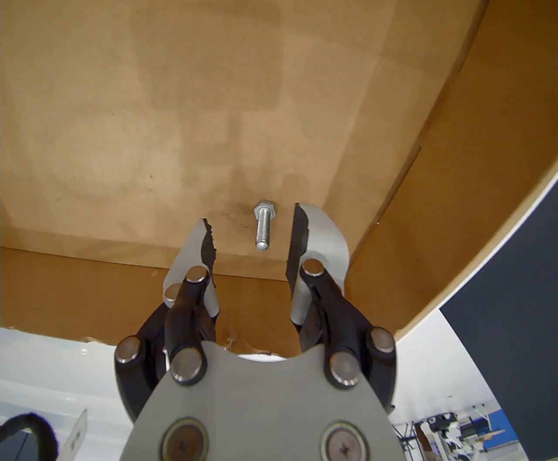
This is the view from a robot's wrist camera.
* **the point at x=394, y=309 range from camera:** 12cm.
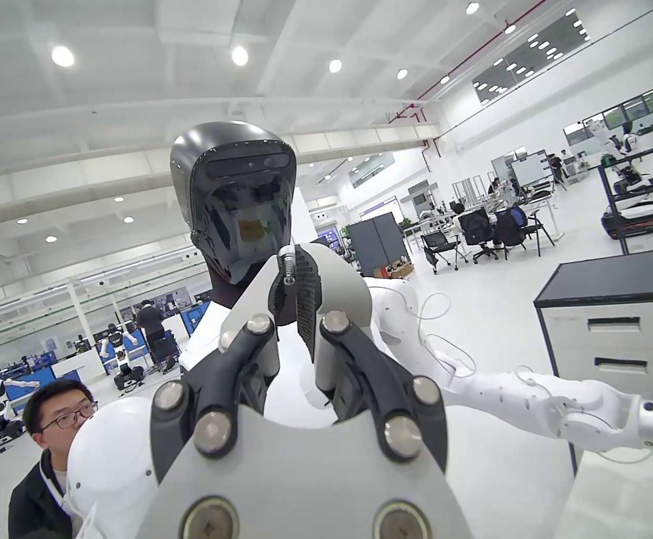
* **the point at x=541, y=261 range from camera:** 281cm.
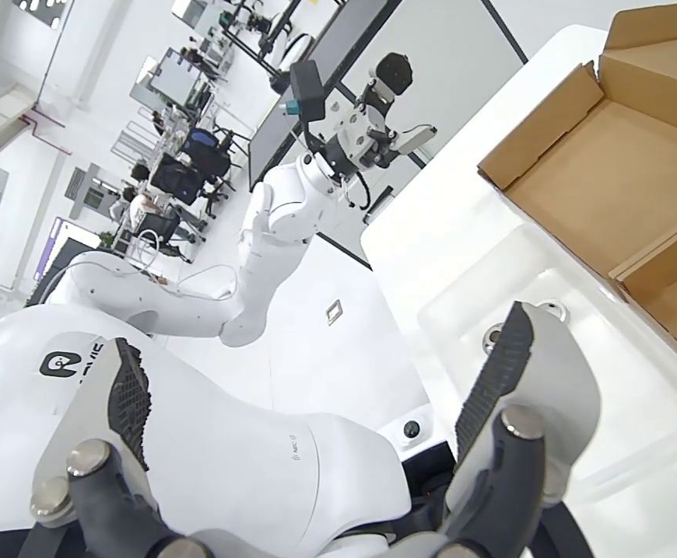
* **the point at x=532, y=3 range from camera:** 198cm.
